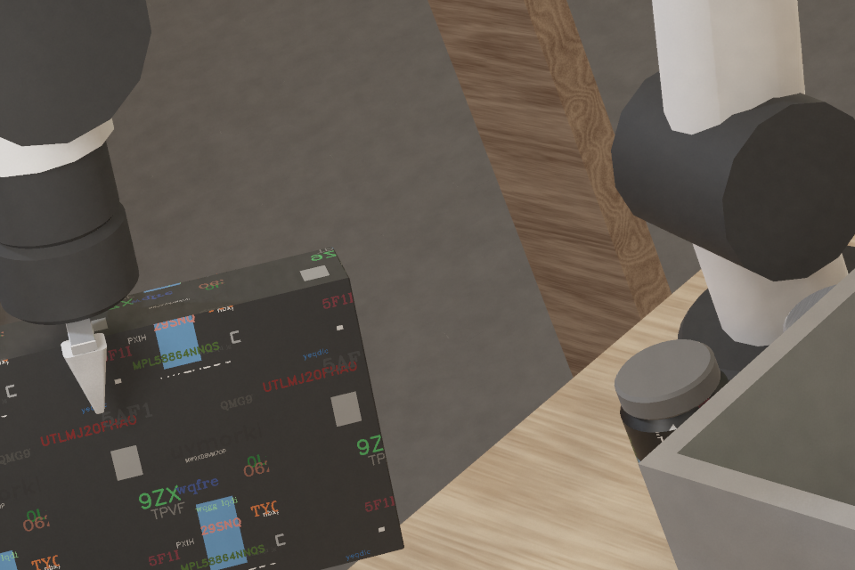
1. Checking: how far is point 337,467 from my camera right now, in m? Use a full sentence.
Relative to the camera, point 337,467 sits at a depth of 1.50m.
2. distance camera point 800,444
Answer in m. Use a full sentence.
Point 800,444 lies at roughly 1.32m from the camera.
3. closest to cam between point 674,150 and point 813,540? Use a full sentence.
Out of point 674,150 and point 813,540, closest to the camera is point 813,540.
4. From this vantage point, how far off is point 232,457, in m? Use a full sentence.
From where the picture was taken, point 232,457 is about 1.48m away.
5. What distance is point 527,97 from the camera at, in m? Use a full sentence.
The scene depth at point 527,97 is 2.88m.
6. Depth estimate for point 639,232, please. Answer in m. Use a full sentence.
The camera is separated from point 639,232 by 2.95m.
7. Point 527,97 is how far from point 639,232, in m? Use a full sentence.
Measured in 3D, the distance from point 639,232 to point 527,97 is 0.20m.
